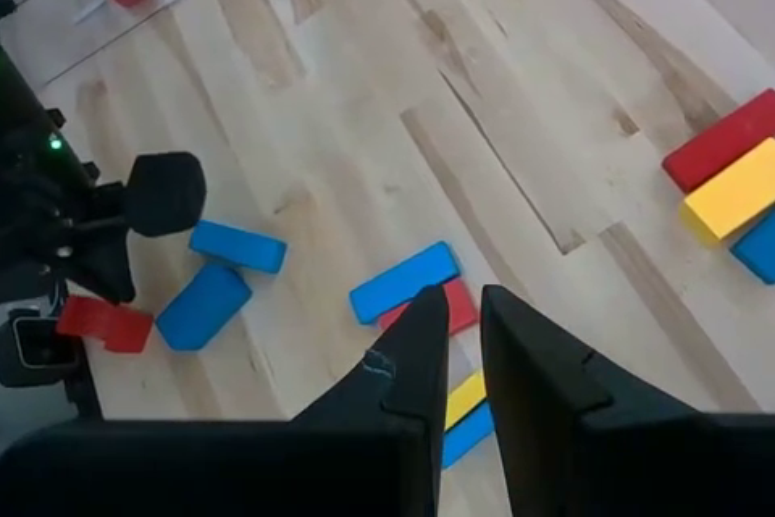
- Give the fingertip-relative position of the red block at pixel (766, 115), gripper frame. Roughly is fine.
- Right 194mm / up 5mm / forward 220mm
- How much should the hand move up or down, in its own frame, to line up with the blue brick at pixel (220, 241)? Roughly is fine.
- Down 98mm
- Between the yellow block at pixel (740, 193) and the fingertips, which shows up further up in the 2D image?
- The yellow block at pixel (740, 193)
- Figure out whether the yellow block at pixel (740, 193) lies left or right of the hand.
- Right
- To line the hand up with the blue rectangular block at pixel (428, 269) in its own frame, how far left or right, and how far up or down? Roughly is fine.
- Left 8mm / down 95mm
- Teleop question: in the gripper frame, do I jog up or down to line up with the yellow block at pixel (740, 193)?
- Down
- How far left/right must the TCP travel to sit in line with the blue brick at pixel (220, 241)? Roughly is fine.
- Left 166mm
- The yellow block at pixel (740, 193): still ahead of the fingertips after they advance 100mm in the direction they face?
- Yes
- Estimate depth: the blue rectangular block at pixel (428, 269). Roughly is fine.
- 347mm
